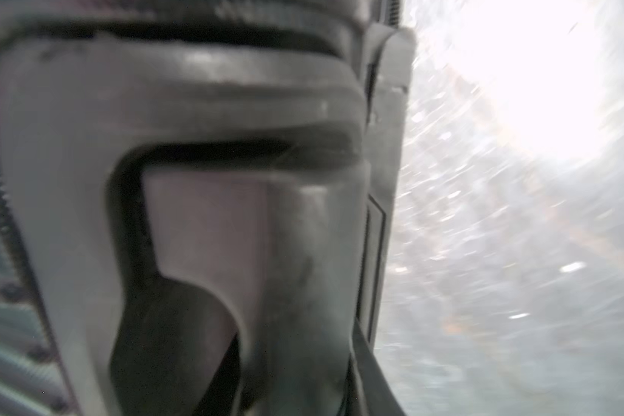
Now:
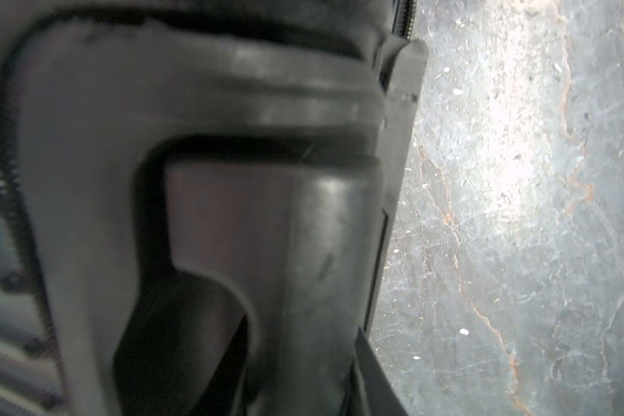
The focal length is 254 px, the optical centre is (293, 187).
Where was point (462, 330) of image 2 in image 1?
[562, 268]
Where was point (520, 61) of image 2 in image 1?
out of view
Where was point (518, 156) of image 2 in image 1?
[572, 32]
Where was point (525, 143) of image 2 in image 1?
[576, 13]
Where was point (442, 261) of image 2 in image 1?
[511, 190]
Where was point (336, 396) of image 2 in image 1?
on the gripper
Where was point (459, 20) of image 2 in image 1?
out of view
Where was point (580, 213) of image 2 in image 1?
out of view
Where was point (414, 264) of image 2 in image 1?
[477, 204]
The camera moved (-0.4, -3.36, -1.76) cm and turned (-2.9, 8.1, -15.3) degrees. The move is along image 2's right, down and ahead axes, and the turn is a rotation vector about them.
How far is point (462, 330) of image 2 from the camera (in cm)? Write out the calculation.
In image 1: (562, 268)
Lens distortion: small, but non-square pixels can throw off triangulation
Depth ≈ 26.3 cm
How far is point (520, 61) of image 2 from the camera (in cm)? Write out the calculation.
In image 1: out of view, so can't triangulate
Depth ≈ 19.6 cm
